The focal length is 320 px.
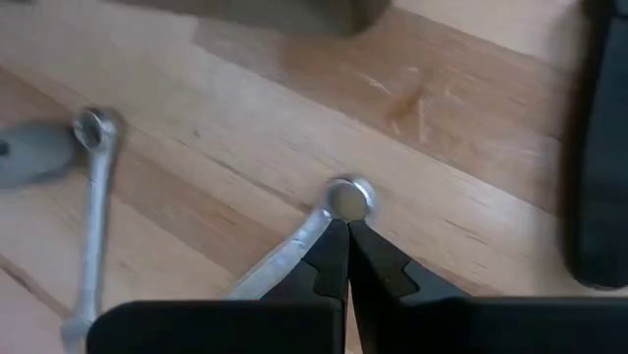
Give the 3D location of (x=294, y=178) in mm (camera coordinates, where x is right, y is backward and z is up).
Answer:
(-10, -136, 0)

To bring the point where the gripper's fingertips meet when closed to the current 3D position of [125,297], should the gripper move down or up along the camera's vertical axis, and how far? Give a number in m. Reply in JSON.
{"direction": "down", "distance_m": 0.045}

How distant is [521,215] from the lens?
11.2 centimetres

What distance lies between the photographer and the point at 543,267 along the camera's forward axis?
0.367 ft

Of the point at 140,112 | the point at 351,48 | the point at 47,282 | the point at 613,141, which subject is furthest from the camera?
the point at 47,282

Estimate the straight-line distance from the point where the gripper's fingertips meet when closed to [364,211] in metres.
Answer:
0.020

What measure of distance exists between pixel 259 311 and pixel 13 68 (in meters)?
0.232

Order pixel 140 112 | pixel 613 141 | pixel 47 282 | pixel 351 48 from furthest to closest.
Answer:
pixel 47 282 > pixel 140 112 > pixel 351 48 > pixel 613 141

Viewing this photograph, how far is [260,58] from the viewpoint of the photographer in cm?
13.5

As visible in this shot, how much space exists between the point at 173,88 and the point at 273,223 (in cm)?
7.9

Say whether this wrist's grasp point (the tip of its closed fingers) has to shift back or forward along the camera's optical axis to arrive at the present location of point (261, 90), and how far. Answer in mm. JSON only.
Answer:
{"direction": "forward", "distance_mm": 27}

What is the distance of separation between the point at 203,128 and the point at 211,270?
0.067 metres

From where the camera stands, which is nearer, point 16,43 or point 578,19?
point 578,19

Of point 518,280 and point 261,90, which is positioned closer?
point 518,280

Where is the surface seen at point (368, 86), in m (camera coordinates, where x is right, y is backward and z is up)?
(0.019, -0.123, 0.036)

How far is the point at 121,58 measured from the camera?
15.6 cm

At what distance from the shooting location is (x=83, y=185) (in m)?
0.171

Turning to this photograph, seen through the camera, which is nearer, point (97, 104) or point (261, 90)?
point (261, 90)

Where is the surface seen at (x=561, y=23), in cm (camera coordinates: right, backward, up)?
(7.9, -10.4, 5.1)

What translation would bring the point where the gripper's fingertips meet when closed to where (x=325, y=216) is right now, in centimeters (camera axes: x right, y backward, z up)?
(-0.8, -2.3, 0.3)

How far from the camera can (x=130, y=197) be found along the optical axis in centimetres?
16.2

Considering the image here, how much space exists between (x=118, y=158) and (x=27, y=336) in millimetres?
138

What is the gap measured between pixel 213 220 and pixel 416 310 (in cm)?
11.8

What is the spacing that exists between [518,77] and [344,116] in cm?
6.2

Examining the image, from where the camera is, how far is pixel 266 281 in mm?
143

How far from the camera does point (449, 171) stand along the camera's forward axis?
118mm

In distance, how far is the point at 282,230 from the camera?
0.139 m
